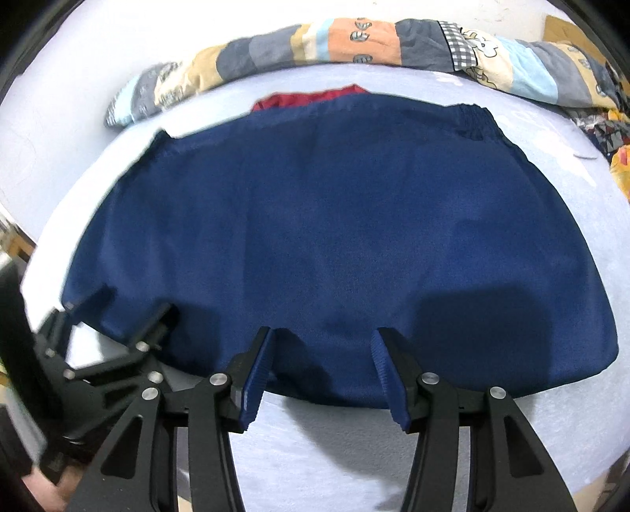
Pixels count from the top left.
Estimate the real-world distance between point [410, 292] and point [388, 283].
about 14 mm
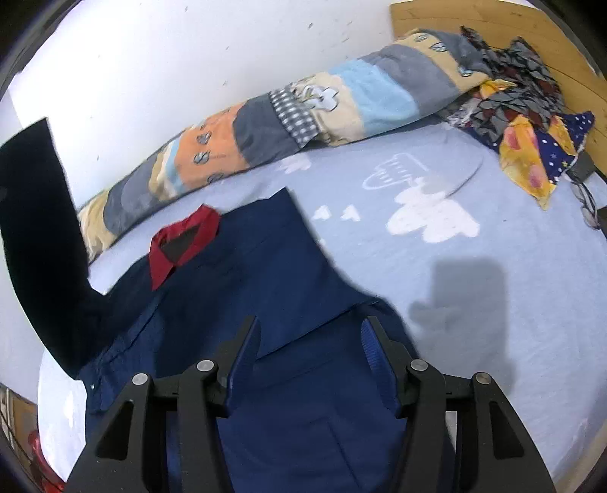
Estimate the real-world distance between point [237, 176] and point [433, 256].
about 450 mm
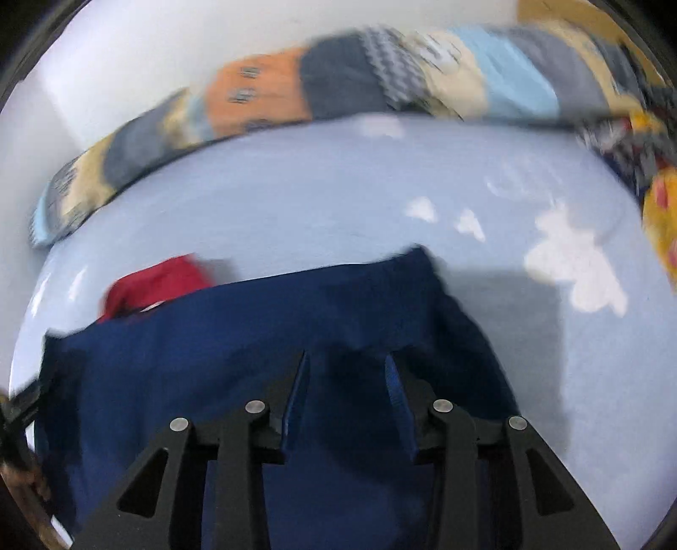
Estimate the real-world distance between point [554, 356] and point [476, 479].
about 140 mm
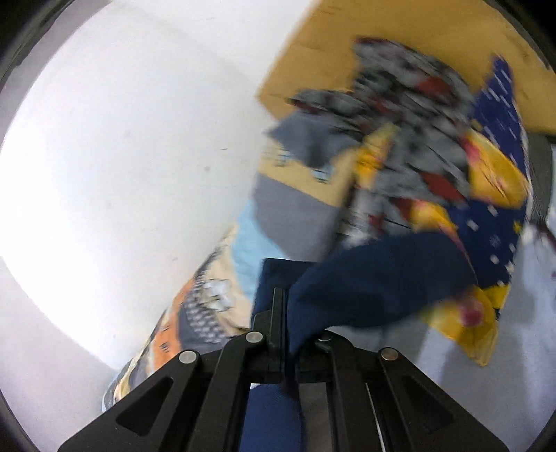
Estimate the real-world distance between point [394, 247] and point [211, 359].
about 105 mm
